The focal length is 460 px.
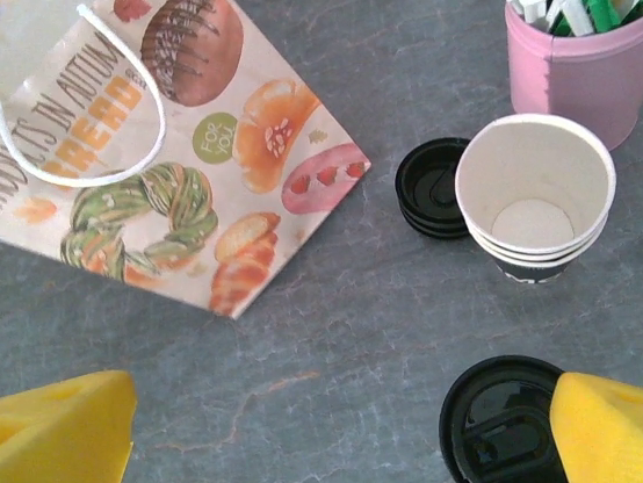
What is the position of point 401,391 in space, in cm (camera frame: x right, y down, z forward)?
(6.8, 12.8, 38.9)

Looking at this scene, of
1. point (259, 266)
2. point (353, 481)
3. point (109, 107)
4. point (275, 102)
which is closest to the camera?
point (109, 107)

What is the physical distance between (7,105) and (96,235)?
10.2cm

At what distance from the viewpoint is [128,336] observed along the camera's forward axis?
52.9cm

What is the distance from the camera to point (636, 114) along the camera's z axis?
357 mm

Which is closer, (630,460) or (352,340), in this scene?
(630,460)

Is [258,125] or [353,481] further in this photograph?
[353,481]

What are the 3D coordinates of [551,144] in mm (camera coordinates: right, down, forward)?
(148, -62, 280)

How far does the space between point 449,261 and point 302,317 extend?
15.1 cm

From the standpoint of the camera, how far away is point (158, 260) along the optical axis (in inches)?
14.69

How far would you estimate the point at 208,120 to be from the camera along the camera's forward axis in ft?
1.085

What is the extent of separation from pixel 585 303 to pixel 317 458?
10.21 inches

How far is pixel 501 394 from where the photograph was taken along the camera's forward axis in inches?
9.85

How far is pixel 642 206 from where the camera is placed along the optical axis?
1.168ft

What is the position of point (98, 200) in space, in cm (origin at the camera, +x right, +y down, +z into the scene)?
(-15.4, -2.9, 31.9)

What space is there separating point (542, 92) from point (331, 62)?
0.288 m

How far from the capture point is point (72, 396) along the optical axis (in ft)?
0.268

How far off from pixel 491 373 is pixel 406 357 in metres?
0.141

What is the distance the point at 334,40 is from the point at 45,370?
1.748 feet

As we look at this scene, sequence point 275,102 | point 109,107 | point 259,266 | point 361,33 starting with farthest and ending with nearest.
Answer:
point 361,33 → point 259,266 → point 275,102 → point 109,107

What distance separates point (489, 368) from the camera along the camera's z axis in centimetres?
26.4

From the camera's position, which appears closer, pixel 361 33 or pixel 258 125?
pixel 258 125

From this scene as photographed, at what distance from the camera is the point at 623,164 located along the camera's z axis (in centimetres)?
37.2
